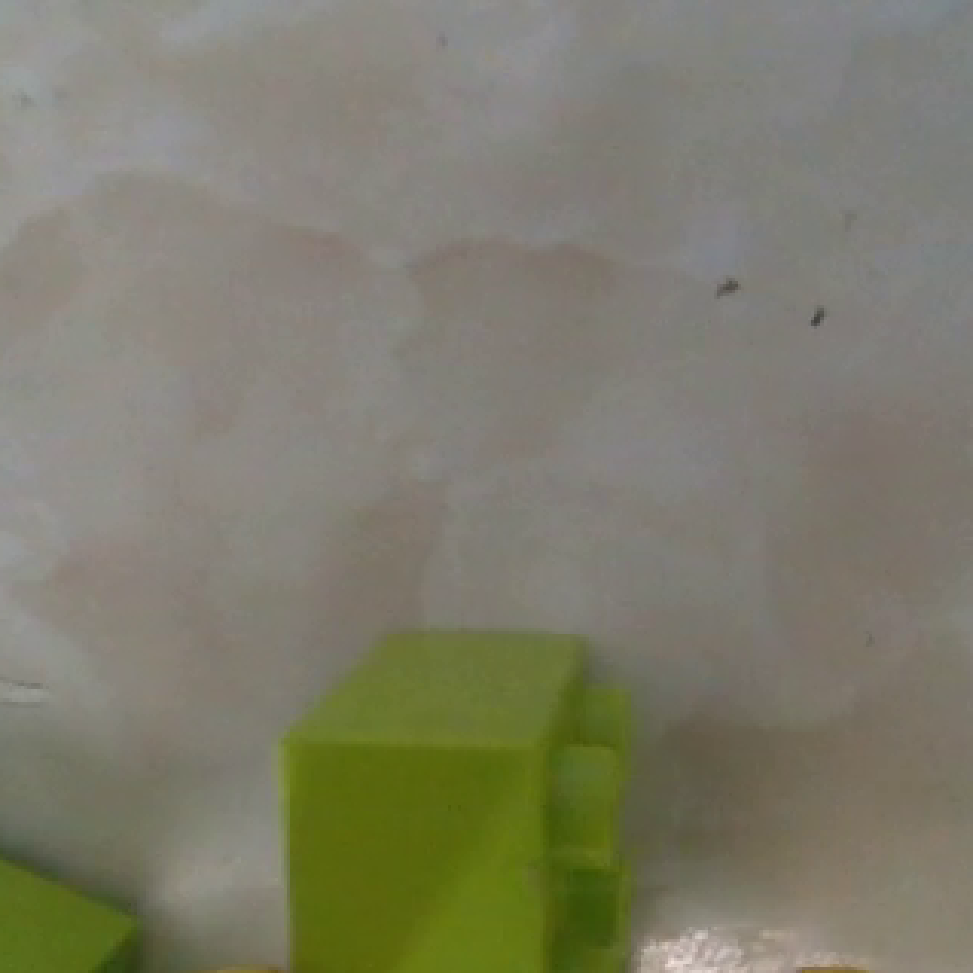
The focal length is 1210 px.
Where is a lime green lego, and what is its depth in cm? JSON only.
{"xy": [455, 776], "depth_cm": 8.4}
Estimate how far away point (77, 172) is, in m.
0.112
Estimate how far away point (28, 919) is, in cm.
11.6
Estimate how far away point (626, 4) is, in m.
0.102
